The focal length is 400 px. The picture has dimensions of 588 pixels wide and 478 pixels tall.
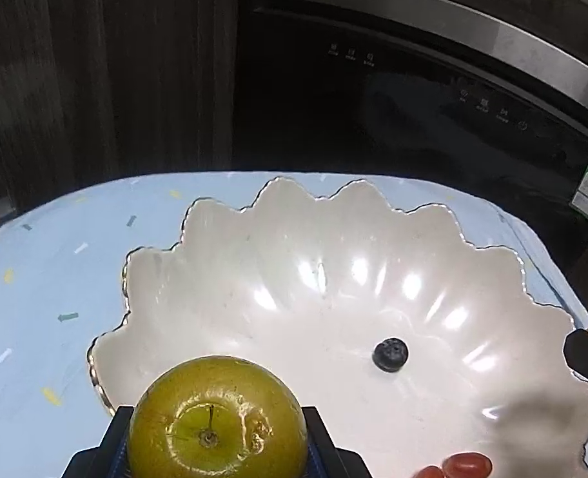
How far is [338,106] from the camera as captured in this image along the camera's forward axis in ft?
1.85

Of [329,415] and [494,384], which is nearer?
[329,415]

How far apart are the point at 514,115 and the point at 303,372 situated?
411 millimetres

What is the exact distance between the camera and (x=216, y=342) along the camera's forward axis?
0.731ft

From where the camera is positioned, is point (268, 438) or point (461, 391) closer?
point (268, 438)

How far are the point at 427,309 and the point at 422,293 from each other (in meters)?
0.01

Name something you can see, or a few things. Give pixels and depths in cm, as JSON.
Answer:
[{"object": "green apple", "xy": [218, 444], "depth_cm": 7.7}, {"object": "white scalloped bowl", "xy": [284, 236], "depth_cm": 27.0}, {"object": "blueberry", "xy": [389, 354], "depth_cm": 23.4}, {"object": "black built-in appliance", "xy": [432, 88], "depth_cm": 47.1}, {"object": "light blue cloth", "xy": [27, 313], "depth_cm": 22.3}]

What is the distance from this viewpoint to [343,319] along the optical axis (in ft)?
0.87

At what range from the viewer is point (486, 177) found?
48.5 centimetres

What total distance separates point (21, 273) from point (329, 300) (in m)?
0.23

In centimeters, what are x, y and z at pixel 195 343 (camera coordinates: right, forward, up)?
(-5.5, 21.1, -5.8)

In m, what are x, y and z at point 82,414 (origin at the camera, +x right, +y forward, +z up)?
(-0.116, 0.180, -0.095)

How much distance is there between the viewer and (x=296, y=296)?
0.27 meters

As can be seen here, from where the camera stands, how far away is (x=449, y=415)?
218 mm

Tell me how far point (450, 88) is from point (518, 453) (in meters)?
0.42

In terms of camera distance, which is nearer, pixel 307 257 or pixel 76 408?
pixel 76 408

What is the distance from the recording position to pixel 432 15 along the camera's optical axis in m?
0.42

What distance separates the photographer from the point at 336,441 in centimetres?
19.4
